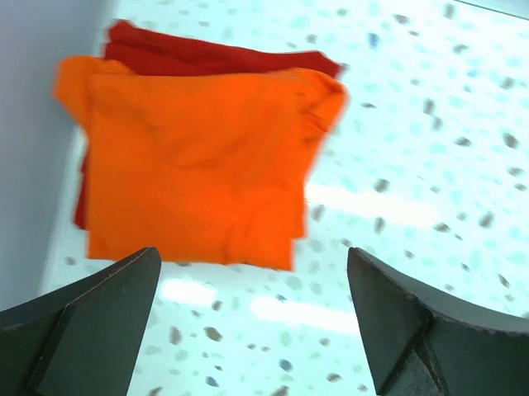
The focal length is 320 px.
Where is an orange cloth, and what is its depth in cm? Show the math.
Pixel: (201, 160)
Opposite edges: (190, 260), (201, 77)
Span in pixels = √((201 − 190)² + (260 − 77)²) = 183 px
Physical span ≈ 17.5 cm
Distance = focal length × physical span ÷ span in pixels = 320 × 17.5 ÷ 183 = 30.6 cm
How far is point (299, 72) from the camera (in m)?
0.328
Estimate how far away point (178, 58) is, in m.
0.347
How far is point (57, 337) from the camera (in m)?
0.075
